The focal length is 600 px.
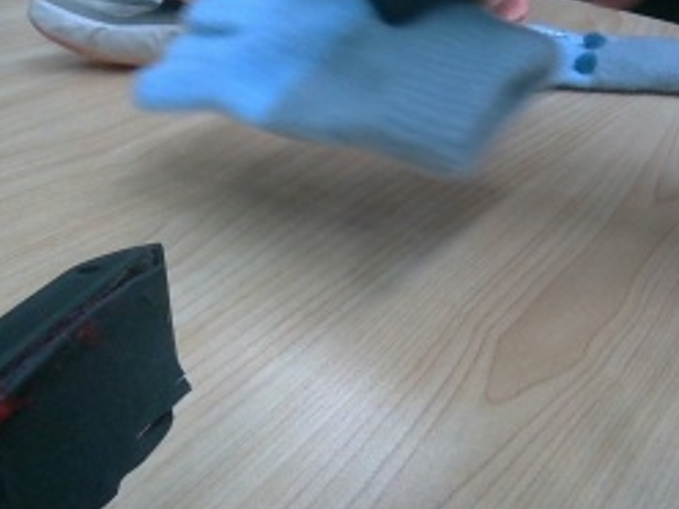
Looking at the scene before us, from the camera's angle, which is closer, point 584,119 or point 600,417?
point 600,417

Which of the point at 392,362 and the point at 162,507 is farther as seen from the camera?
the point at 392,362

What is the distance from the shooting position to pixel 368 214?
22.2cm

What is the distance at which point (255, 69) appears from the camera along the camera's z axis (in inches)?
7.18

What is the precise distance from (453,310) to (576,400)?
0.04 meters

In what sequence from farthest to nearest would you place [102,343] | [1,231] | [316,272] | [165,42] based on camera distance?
[165,42], [1,231], [316,272], [102,343]

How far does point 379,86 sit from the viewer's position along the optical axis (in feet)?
0.54

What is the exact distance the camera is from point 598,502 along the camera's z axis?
0.430 ft

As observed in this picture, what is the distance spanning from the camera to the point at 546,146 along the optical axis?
0.26 meters

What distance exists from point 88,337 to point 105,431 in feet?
0.04

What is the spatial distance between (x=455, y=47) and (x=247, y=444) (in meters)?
0.12

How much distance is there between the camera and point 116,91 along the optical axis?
311mm

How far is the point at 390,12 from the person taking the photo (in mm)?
166

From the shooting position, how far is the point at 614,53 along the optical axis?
0.31 metres

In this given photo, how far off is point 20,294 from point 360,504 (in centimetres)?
12.6

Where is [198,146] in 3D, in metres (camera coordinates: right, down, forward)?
(-0.060, -0.047, 0.265)

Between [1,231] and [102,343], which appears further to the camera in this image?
[1,231]

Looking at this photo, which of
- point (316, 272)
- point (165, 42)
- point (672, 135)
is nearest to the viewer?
point (316, 272)

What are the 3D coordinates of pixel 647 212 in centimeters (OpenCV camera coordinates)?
(12.1, -1.7, 22.1)

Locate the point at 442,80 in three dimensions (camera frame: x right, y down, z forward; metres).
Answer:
(0.028, -0.047, 0.159)

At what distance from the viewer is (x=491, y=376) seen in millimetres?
161

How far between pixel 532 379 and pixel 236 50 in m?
0.13

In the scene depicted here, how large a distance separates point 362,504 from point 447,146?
8.9 cm
